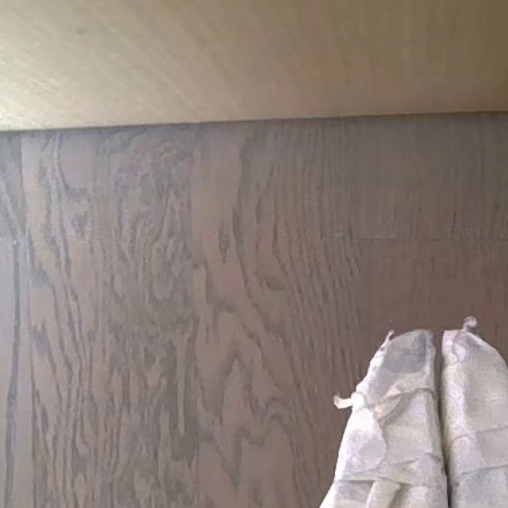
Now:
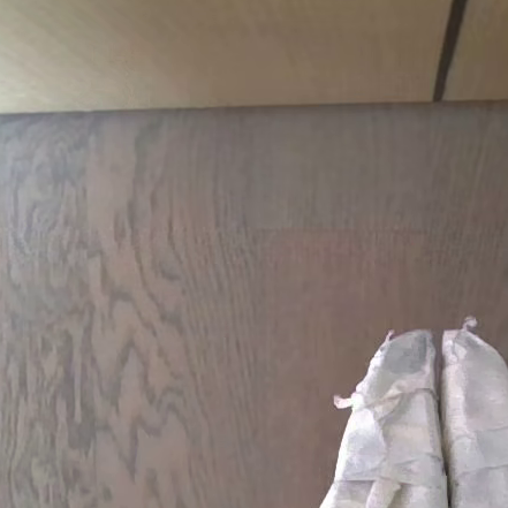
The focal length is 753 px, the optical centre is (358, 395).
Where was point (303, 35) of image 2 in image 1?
[452, 47]
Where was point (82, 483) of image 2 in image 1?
[185, 494]
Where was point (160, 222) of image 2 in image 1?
[265, 233]
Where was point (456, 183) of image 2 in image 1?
out of view
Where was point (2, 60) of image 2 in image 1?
[140, 74]
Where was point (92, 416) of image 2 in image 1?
[196, 427]
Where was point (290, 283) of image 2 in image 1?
[396, 292]
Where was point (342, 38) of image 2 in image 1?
[490, 50]
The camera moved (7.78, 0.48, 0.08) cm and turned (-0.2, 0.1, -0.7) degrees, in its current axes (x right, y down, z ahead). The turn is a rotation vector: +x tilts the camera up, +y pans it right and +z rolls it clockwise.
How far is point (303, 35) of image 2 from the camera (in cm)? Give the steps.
Match in image 1: (452, 47)
Lens distortion: small
With the camera's turn undone = (452, 47) rotated by (0.2, -0.1, 0.7) degrees = (455, 45)
Disparity in x = 455 − 303 = 152 px
Pixels from centre = 455 − 358 = 97 px
Depth = (focal length × move right − pixels from centre × move ahead) / disparity = (753 × 7.78 − 97 × 0.08) / 152 = (5858.34 − 7.76) / 152 = 5850.58 / 152 = 38.5 cm
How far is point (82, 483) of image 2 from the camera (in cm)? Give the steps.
Match in image 1: (185, 494)
Lens distortion: small
With the camera's turn undone = (185, 494) rotated by (0.2, -0.1, 0.7) degrees = (183, 489)
Disparity in x = 183 − 82 = 101 px
Pixels from centre = 183 − 358 = -175 px
Depth = (focal length × move right − pixels from centre × move ahead) / disparity = (753 × 7.78 − (-175) × 0.08) / 101 = (5858.34 − (-14)) / 101 = 5872.34 / 101 = 58.1 cm
